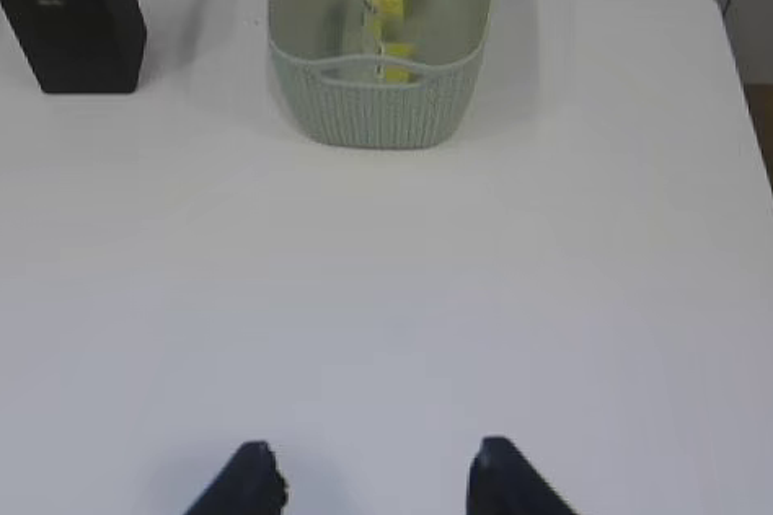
teleop check: sideways distance from claw to the basket at (377, 88)?
right: 1.4 centimeters
The basket at (377, 88) — how far ahead of the fingertips along the approach axis?
44.0 centimeters
